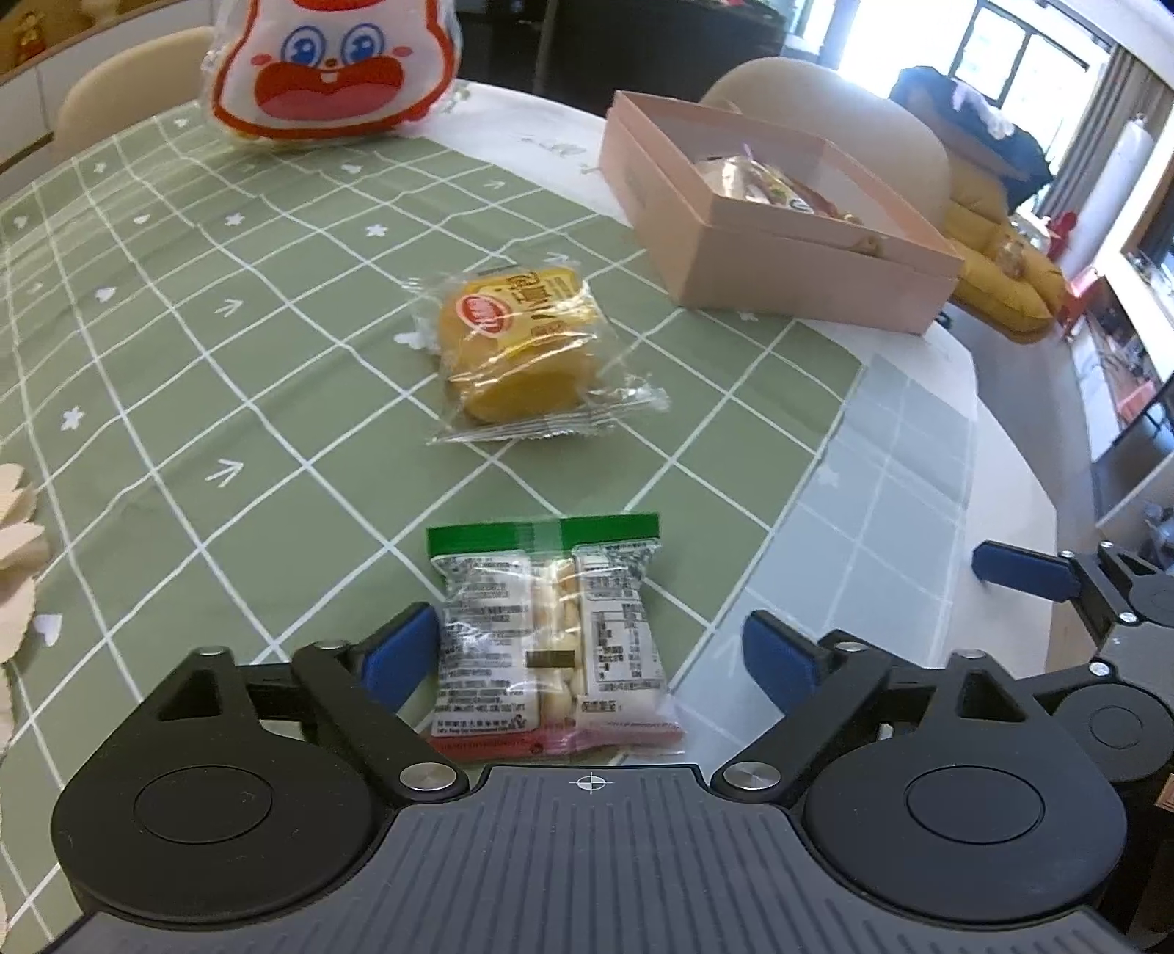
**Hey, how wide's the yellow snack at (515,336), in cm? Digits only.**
6.0

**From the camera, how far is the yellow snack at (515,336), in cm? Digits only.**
19.1

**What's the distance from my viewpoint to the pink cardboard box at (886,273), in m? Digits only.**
0.277

